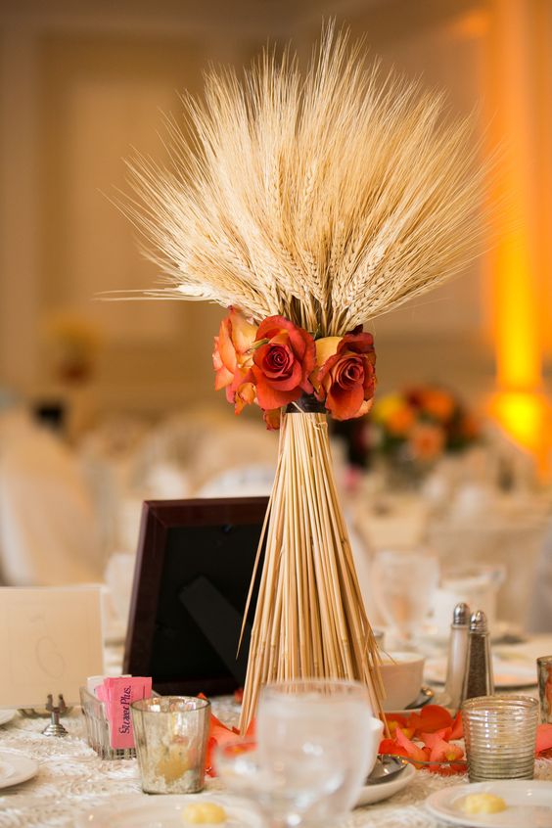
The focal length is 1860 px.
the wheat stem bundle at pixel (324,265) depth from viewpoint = 1564 millimeters
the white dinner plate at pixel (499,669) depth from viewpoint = 1963 millimeters
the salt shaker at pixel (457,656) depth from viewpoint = 1758 millimeters
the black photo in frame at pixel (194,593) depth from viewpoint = 1779 millimeters
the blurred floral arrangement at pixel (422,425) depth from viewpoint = 4402 millimeters
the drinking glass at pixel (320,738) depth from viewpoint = 1239 millimeters
